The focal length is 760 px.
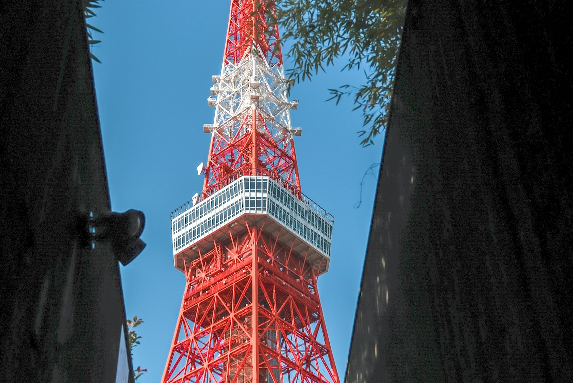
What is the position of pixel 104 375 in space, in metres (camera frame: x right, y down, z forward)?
(-0.81, 0.81, 3.39)

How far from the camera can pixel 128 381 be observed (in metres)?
4.14

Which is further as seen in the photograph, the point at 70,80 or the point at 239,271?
the point at 239,271

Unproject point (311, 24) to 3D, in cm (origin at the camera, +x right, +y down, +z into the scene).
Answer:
(22, -146, 661)

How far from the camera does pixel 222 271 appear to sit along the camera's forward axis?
1057 inches

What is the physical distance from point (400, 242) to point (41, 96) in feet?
5.58

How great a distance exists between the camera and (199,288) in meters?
27.0

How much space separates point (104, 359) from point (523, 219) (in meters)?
2.20

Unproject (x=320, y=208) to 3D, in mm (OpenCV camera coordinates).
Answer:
(1339, 663, 29698)

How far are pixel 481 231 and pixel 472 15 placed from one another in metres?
0.59

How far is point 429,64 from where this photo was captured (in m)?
2.58

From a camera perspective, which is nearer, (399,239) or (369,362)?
(399,239)

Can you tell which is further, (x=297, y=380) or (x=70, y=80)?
(x=297, y=380)

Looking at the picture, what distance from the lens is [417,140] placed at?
2812 mm

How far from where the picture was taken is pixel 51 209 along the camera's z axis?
2309 mm

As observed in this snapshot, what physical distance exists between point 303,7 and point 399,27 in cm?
87

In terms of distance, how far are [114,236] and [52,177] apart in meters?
0.76

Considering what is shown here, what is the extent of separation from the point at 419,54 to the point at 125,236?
4.38ft

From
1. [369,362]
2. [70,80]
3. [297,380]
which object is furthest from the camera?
[297,380]

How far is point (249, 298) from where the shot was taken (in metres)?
25.8

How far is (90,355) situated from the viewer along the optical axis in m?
3.07

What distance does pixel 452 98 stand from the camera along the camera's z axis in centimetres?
231

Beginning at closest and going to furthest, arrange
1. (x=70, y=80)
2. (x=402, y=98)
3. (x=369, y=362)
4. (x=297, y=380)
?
1. (x=70, y=80)
2. (x=402, y=98)
3. (x=369, y=362)
4. (x=297, y=380)
